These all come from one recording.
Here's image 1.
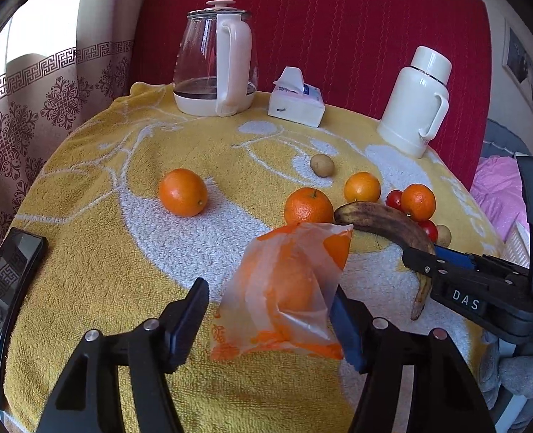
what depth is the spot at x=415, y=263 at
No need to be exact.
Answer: about 0.15 m
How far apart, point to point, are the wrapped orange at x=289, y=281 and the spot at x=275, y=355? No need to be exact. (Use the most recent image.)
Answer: about 0.06 m
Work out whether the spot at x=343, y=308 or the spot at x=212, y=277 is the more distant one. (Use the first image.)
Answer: the spot at x=212, y=277
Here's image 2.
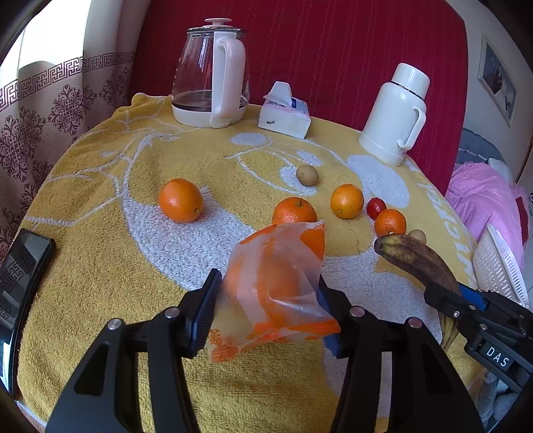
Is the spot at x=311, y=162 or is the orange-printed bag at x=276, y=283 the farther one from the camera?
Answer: the spot at x=311, y=162
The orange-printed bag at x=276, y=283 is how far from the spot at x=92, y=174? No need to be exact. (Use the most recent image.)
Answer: about 0.26 m
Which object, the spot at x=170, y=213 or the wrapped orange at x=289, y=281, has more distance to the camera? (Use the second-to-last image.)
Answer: the spot at x=170, y=213
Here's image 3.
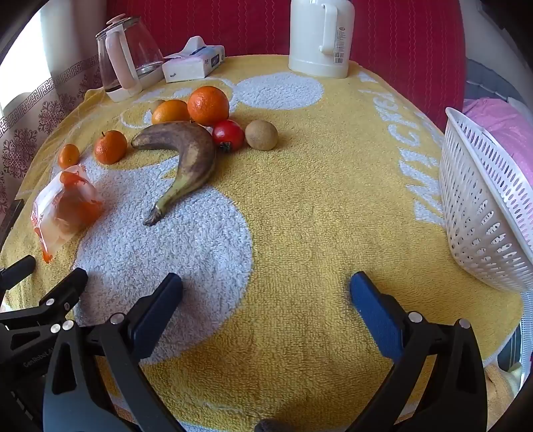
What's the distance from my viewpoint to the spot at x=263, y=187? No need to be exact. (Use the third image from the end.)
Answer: about 0.21 m
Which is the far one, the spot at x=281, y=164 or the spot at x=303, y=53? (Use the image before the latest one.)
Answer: the spot at x=303, y=53
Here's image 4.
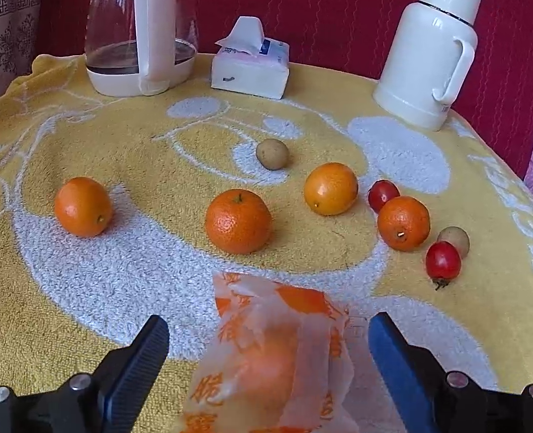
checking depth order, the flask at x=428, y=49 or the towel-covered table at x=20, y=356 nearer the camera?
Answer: the towel-covered table
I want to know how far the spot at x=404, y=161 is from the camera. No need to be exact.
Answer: about 0.31 m
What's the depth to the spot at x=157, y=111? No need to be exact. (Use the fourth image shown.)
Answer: about 0.30 m
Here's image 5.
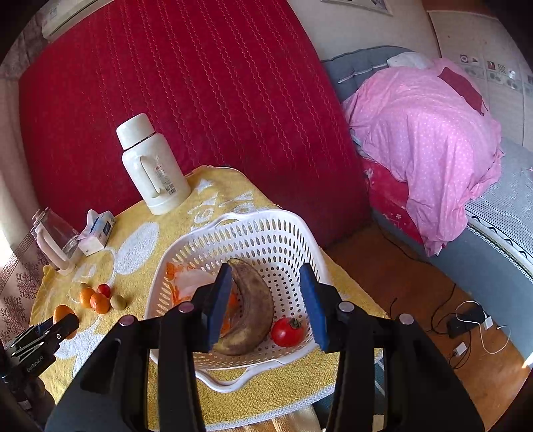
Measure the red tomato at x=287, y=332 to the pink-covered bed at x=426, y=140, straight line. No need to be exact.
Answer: about 0.90 m
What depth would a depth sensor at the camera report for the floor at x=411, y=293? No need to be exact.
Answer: about 0.74 m
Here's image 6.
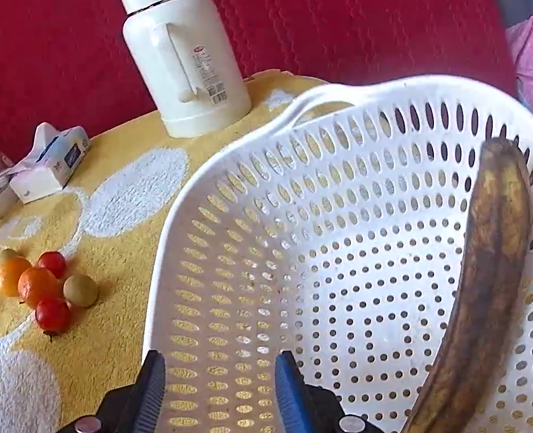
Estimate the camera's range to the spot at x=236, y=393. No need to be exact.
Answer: about 0.14 m
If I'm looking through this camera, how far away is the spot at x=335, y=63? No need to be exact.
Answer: about 0.79 m
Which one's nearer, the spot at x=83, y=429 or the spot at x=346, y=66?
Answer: the spot at x=83, y=429
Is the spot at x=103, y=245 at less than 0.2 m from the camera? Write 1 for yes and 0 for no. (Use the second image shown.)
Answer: 1
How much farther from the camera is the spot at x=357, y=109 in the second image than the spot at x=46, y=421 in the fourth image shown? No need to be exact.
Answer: 0.66 m
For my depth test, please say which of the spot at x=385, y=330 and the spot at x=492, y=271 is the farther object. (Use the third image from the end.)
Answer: the spot at x=492, y=271
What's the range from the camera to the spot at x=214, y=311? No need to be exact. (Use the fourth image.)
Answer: about 0.16 m
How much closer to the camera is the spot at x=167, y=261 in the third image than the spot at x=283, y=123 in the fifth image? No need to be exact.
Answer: 0.77 m
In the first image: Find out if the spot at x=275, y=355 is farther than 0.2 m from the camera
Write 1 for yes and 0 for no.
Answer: 0
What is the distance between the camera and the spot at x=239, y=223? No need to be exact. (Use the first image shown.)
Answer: about 0.18 m
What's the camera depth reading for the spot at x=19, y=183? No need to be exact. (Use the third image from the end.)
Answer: about 0.19 m
